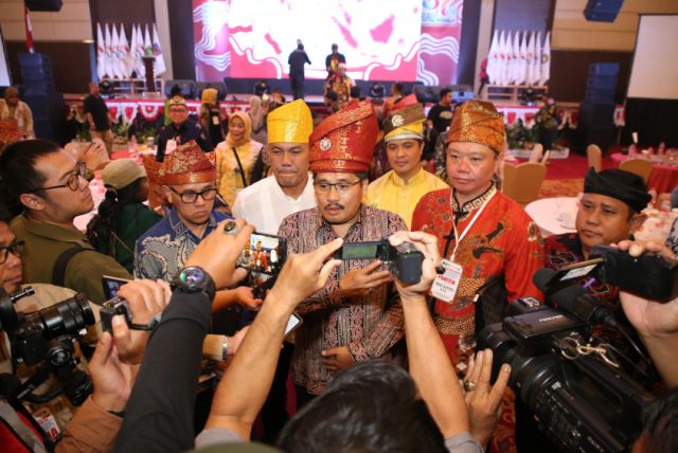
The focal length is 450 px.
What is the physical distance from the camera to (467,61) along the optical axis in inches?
531

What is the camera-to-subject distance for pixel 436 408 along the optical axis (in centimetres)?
96

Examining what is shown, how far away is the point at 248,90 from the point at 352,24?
143 inches

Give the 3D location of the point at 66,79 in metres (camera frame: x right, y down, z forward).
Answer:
(-7.64, -4.11, 12.47)

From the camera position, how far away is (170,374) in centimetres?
70

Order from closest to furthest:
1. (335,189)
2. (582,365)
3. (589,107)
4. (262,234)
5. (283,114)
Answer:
(582,365) → (262,234) → (335,189) → (283,114) → (589,107)

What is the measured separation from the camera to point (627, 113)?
11961 mm

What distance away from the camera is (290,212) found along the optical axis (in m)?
2.72

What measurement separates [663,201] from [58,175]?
480 centimetres

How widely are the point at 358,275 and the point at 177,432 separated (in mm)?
936

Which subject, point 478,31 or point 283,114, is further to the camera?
point 478,31

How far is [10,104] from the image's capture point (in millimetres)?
7637

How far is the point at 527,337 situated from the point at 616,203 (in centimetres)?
126

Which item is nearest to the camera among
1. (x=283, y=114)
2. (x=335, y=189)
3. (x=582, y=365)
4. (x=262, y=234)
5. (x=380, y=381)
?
(x=380, y=381)

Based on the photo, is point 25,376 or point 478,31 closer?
point 25,376

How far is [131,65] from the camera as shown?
12.3 m

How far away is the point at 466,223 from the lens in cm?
213

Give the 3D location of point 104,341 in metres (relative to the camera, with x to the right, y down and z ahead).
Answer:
(-0.58, 0.28, 1.10)

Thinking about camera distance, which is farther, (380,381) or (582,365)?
(582,365)

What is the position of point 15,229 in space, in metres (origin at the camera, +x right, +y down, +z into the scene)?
(-1.36, 0.01, 1.88)

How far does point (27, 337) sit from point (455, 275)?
145 centimetres

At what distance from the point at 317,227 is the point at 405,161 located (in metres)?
1.23

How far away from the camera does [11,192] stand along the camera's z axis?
191cm
